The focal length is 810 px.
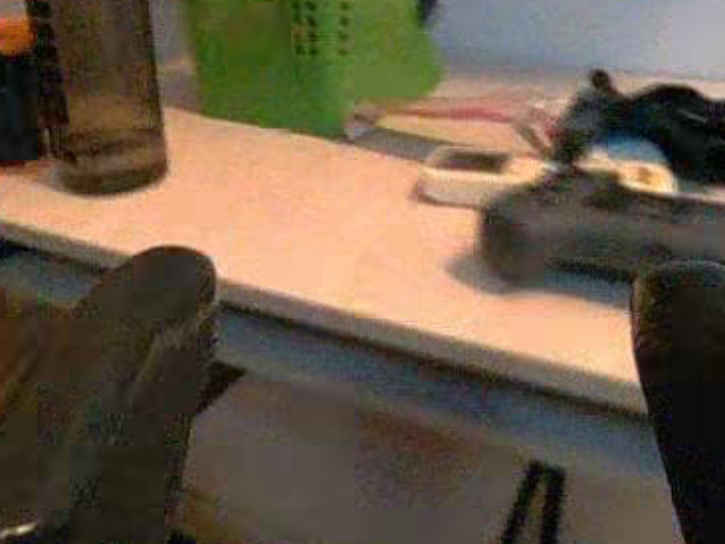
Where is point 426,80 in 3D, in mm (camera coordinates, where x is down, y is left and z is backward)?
(-161, -54, -668)

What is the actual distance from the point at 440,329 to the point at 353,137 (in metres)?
0.272

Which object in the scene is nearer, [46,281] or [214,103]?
[46,281]

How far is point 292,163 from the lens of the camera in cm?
55.8

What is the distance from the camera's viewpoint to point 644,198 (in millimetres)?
379

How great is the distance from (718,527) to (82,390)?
61 millimetres

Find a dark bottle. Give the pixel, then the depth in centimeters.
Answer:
[88,8], 45.9 centimeters

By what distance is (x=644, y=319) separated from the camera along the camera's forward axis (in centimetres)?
9.9

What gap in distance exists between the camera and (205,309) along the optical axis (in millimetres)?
92

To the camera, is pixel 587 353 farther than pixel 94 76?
No

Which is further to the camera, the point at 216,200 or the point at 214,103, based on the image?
the point at 214,103

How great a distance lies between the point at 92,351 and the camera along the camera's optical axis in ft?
0.239

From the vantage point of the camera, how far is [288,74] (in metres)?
0.588

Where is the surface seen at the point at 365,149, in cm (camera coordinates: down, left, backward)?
(-8.8, -0.2, -57.7)

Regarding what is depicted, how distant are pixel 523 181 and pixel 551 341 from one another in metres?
0.136

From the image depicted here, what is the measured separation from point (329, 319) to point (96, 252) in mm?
160

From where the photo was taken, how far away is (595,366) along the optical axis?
0.322 m

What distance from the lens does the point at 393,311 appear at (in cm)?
36.7
